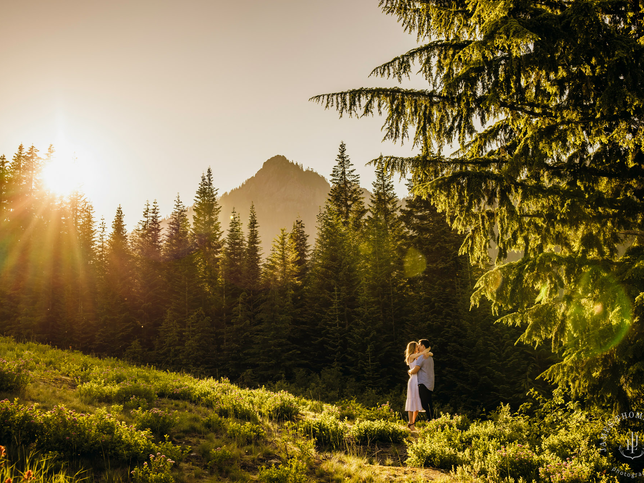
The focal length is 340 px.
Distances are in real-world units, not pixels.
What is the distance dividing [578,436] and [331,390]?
55.0 feet

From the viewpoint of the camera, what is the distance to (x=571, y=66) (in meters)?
5.50

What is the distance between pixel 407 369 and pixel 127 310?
24.9m

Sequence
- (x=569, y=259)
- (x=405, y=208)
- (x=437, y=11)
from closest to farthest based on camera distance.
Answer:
(x=569, y=259)
(x=437, y=11)
(x=405, y=208)

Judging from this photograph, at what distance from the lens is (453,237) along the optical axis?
81.1 feet

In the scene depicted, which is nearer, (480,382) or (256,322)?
(480,382)

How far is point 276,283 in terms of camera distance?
95.7ft

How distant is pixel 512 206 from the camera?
230 inches

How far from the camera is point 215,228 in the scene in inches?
1327

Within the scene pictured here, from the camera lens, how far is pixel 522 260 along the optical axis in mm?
6145

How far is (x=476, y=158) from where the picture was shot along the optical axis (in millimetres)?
6753

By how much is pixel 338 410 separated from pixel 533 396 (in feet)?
17.3

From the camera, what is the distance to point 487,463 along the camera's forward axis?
5.53 metres

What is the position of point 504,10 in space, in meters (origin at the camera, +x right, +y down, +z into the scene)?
(2.76, -3.49, 5.19)

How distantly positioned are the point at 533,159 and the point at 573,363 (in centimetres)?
334

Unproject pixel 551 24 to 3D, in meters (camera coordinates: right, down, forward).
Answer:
(3.35, -3.19, 5.05)

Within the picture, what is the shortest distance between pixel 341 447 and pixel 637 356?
17.1 feet

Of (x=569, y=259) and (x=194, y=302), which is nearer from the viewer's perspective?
(x=569, y=259)

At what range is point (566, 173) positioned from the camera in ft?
20.9

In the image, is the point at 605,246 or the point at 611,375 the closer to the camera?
the point at 611,375

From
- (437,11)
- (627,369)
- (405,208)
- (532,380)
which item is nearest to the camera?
(627,369)

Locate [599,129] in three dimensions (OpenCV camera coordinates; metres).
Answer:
(4.58, -1.86, 5.72)

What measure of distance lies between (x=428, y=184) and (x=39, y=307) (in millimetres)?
33340
